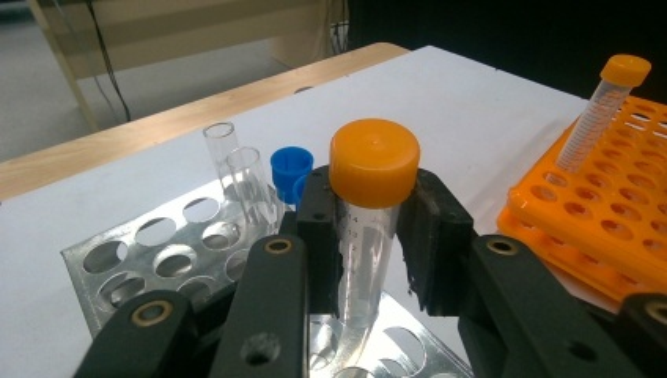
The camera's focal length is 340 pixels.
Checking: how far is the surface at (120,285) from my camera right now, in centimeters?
around 14.5 cm
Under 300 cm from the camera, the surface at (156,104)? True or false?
true
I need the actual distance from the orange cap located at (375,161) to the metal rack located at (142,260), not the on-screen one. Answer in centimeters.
around 12.9 cm
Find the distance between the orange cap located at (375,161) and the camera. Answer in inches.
around 3.1 in
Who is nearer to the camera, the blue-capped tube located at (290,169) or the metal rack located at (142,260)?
the blue-capped tube
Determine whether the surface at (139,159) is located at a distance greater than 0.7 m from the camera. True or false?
false
